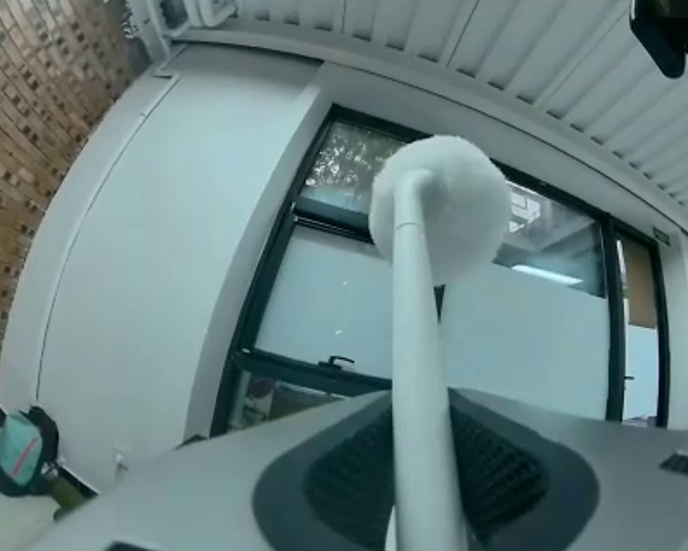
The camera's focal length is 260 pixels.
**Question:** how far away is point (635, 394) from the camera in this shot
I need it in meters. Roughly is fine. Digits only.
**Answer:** 1.8

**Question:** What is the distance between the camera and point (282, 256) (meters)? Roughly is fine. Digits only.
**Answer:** 2.0

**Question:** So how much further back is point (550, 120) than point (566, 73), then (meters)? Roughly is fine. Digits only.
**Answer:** 0.5

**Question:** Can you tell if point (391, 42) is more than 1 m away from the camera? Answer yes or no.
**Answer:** Yes

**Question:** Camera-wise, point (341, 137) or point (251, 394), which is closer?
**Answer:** point (251, 394)

